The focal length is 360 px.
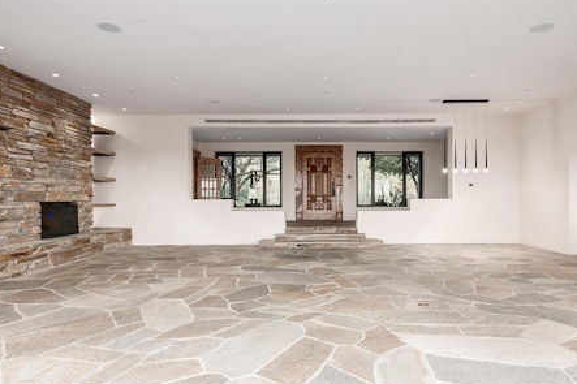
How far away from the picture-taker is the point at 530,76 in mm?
6150

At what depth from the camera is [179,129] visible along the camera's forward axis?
979cm

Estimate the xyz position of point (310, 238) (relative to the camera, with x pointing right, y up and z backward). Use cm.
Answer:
(61, -121, -939)

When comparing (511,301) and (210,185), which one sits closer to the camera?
(511,301)

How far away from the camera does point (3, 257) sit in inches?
231

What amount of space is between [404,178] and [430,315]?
9.63 m

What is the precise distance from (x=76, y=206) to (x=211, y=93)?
3.87 metres

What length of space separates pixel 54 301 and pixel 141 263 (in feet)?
7.98

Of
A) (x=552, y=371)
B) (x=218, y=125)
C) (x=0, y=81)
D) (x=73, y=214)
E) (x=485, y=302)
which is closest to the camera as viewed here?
(x=552, y=371)

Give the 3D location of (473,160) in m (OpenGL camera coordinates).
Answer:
(4.89, 0.83, -9.21)

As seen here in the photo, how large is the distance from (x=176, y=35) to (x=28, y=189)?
415cm

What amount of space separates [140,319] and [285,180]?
9184mm

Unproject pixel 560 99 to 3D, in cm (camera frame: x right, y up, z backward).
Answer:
(600, 204, -753)

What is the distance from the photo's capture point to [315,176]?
12689 mm

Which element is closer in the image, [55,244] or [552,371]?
[552,371]

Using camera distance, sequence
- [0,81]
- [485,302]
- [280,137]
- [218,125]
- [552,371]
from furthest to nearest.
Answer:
[280,137]
[218,125]
[0,81]
[485,302]
[552,371]

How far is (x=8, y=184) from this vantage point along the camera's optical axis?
6392mm

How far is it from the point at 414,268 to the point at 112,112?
26.7 ft

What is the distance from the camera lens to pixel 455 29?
4.49m

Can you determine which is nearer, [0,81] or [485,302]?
[485,302]

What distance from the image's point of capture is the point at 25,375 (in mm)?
2742

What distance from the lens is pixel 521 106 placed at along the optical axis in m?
8.21

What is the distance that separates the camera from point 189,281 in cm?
555
